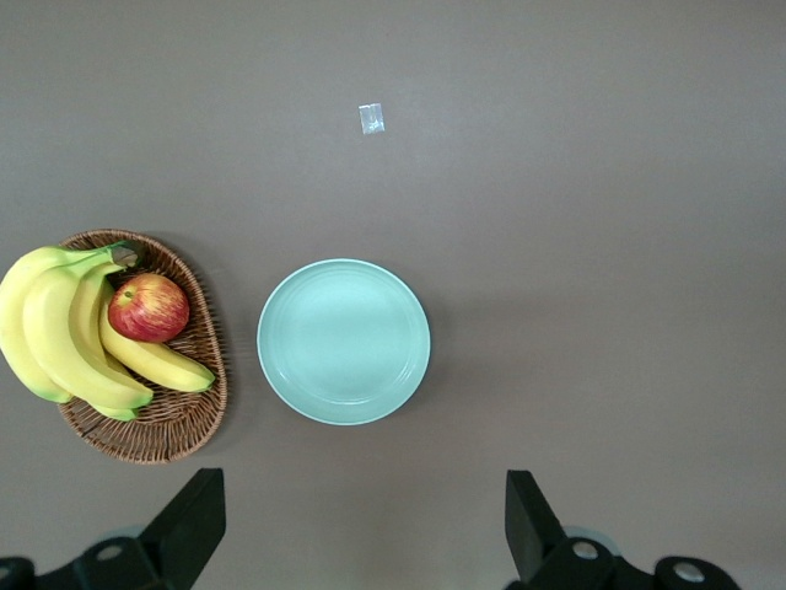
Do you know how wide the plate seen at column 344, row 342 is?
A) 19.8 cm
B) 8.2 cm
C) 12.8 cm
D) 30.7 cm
A
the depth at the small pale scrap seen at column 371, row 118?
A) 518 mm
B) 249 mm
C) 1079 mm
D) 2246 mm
A
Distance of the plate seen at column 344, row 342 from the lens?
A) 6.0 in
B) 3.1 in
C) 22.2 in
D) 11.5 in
C
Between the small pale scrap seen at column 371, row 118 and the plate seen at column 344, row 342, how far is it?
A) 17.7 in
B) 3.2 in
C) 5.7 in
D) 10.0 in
D
